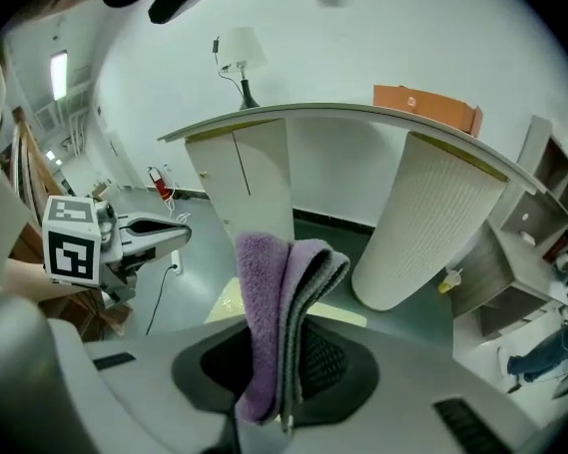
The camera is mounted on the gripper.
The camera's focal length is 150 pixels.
How far away from the viewer does the point at <339, 150> sit?
Answer:
71.7 cm.
is the point at <315, 132> nearer to camera compared to the point at <198, 202>
Write 1 for yes and 0 for no.
Answer:
1
how far away is the point at <372, 237> from the camera in this shot
Answer:
55.1 cm.
Depth of the point at <312, 291> from the viewer?
Answer:
8.7 cm.
Depth of the point at <301, 260> from the viewer?
Answer:
8.8 cm.
i need the depth for the point at <223, 180>
Answer:
48.5 cm.
